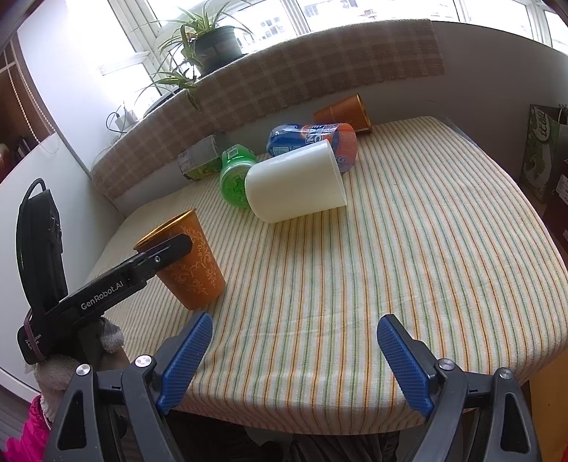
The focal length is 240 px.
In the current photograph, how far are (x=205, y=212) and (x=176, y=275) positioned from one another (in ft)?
0.638

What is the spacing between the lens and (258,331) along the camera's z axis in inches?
7.50

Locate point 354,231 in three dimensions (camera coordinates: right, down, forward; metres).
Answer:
(0.070, 0.000, 0.227)

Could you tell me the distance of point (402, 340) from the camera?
80mm

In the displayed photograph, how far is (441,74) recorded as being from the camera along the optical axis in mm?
311

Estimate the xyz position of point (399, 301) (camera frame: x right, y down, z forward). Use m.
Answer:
(0.089, 0.053, 0.160)

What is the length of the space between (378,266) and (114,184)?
28.33 inches

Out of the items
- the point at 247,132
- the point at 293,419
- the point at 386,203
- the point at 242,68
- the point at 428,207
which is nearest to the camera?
the point at 293,419

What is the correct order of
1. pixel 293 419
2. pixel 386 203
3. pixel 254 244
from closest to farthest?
pixel 293 419
pixel 386 203
pixel 254 244

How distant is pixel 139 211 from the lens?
552mm

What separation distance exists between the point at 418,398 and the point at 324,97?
470 mm

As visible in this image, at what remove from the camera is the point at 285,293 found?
0.681ft

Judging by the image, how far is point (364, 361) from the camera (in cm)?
14.1

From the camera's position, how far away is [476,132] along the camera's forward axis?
1.259ft

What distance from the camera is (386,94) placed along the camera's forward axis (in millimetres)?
376

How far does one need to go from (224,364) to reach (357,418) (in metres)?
0.120

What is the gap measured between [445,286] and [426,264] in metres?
0.026

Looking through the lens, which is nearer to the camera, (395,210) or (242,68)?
(395,210)

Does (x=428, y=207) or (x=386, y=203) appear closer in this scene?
(x=428, y=207)

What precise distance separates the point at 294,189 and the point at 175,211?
1.001 ft

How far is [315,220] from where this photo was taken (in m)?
0.260

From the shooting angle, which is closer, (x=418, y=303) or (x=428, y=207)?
(x=418, y=303)

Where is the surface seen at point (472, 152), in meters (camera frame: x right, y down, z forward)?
(0.257, -0.115, 0.234)
